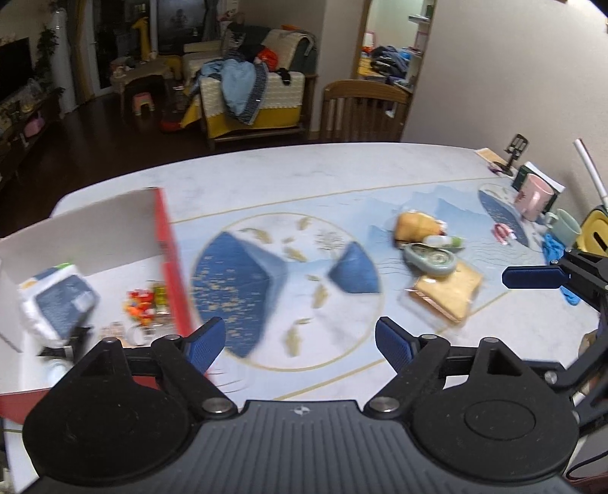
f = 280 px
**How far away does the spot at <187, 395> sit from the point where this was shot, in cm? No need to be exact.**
6 cm

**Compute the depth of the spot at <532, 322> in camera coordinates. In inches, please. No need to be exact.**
14 in

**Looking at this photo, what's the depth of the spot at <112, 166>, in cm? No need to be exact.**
178 cm

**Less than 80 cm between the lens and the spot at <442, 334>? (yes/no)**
yes

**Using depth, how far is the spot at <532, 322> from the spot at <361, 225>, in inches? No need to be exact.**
13 in

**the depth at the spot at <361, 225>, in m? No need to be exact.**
0.45 m

